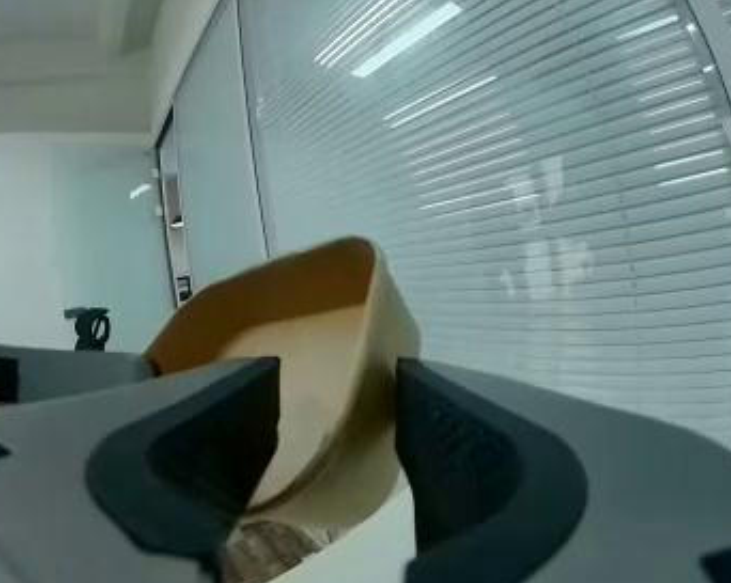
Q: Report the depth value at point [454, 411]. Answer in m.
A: Approx. 0.078 metres
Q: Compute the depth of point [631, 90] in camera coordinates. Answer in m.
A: Approx. 0.292 metres
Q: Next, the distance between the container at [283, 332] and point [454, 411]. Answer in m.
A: Approx. 0.107 metres
